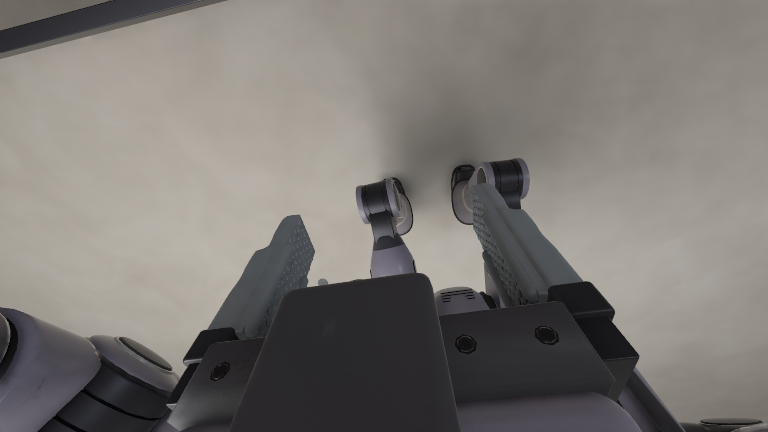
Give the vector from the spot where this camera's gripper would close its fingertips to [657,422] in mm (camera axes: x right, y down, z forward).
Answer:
(275, 207, 122)

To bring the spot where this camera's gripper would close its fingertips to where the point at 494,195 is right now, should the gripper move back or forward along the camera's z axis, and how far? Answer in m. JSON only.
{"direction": "back", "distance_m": 0.026}

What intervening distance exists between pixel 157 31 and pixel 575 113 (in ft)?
4.644

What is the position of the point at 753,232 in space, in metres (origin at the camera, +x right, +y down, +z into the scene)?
(1.695, 0.076, 1.270)

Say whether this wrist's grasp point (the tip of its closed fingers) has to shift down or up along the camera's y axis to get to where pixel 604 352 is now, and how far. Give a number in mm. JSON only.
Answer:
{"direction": "down", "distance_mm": 30}

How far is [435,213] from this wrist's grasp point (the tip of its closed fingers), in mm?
1083

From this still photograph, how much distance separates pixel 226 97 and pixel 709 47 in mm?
1597

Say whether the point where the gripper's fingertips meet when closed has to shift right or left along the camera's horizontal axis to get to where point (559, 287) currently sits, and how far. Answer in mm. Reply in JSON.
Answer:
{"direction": "right", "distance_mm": 49}

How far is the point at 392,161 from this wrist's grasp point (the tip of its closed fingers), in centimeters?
95.7

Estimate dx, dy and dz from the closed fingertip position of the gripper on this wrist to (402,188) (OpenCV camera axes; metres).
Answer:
(0.074, -0.115, 0.976)

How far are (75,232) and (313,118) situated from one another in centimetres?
127.2

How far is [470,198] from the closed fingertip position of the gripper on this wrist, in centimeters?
75.1

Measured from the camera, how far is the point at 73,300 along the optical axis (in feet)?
4.985

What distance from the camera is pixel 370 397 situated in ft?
0.122

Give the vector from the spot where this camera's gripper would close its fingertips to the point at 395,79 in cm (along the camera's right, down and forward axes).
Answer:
(3.7, -46.4, 77.7)

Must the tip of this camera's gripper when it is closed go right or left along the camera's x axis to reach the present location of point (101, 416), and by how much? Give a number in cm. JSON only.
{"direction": "left", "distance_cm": 18.8}

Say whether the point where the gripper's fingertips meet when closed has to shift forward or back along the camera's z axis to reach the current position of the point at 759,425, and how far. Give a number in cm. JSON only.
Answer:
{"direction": "forward", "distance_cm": 14.5}

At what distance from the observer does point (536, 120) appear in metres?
1.006

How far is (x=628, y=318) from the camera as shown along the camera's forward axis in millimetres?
1593

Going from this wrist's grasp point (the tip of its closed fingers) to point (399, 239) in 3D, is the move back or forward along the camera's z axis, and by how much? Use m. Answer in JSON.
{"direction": "forward", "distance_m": 0.572}
